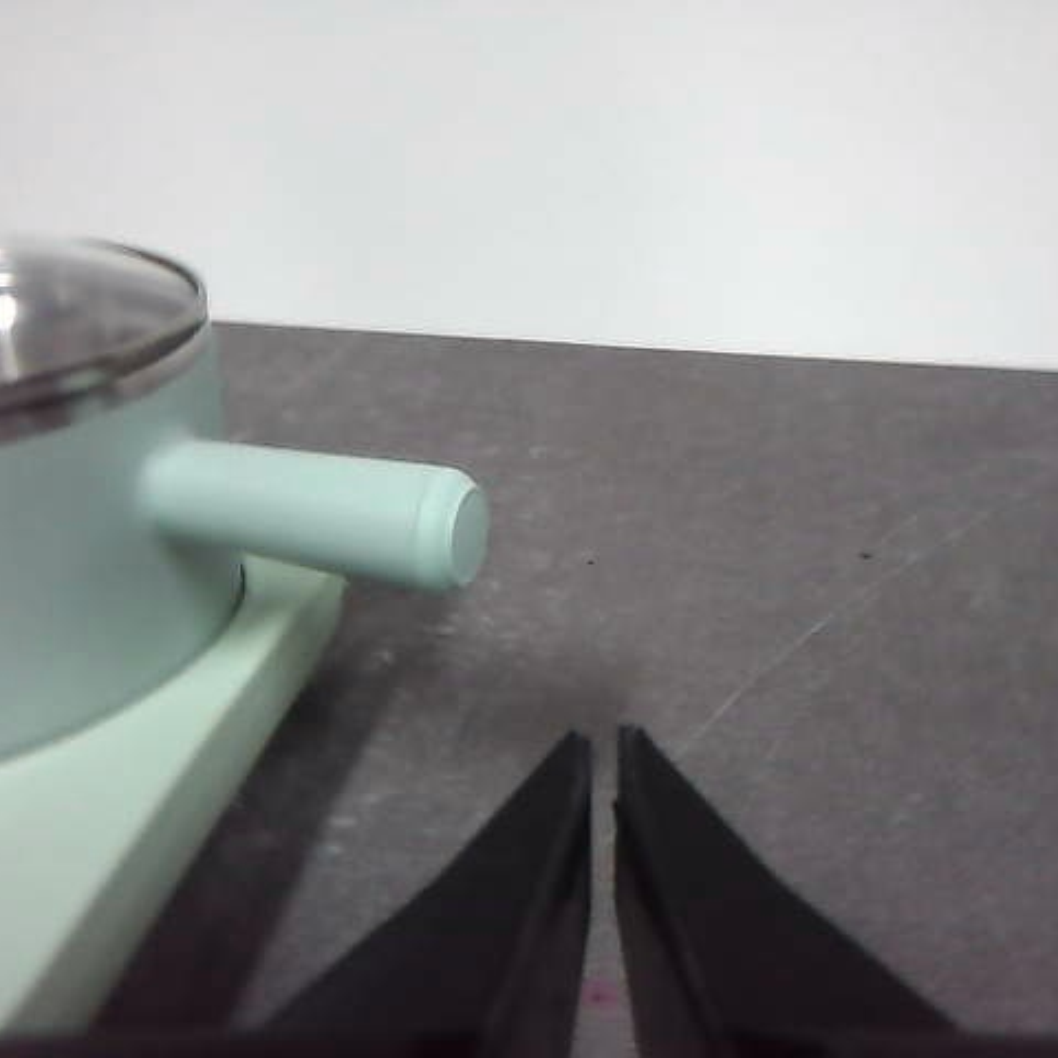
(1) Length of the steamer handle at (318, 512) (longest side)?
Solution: 3.5 in end to end.
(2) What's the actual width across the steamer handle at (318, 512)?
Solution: Looks like 1.1 in.
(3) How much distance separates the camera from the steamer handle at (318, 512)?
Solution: Approximately 9.6 in.
